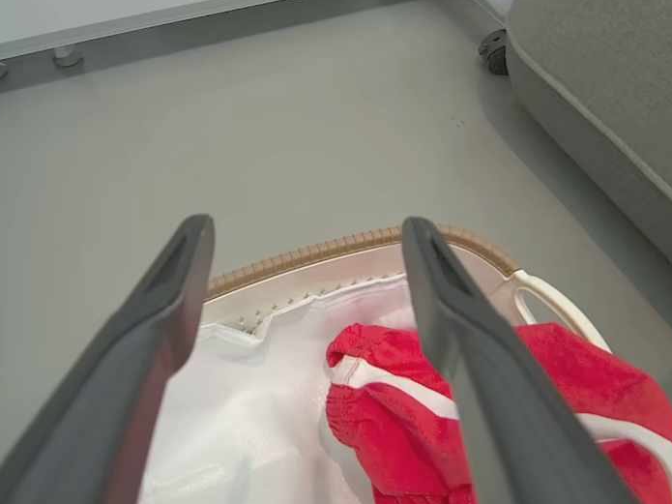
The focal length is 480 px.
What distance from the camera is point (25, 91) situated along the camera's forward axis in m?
0.552

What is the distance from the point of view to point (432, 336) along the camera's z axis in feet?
0.297

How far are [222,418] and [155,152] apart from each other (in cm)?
32.3

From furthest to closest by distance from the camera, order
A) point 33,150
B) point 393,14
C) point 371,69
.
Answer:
1. point 393,14
2. point 371,69
3. point 33,150

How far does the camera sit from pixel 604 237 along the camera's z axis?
0.536m

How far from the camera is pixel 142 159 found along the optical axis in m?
0.519

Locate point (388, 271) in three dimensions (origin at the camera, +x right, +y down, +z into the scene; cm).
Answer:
(3.9, 1.4, 36.0)

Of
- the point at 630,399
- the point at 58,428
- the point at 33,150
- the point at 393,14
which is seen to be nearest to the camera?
the point at 58,428

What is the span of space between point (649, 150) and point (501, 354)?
440 mm

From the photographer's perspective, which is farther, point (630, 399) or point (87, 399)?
point (630, 399)

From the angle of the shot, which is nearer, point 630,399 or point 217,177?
point 630,399

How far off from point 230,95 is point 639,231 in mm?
501

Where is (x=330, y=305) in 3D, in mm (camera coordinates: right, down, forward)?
(-4, 39, 361)

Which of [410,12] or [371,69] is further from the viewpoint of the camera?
[410,12]

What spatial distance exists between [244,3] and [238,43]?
0.211ft

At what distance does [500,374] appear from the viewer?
73 mm

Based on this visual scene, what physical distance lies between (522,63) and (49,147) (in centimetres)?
54.2

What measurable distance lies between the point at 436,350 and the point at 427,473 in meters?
0.218

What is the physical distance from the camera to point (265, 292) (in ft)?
1.053

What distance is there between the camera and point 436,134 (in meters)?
0.586

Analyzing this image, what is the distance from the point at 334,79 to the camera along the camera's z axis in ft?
2.026

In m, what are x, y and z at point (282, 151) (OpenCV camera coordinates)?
(-0.061, -0.119, 0.547)

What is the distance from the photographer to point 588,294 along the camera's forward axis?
50.0cm
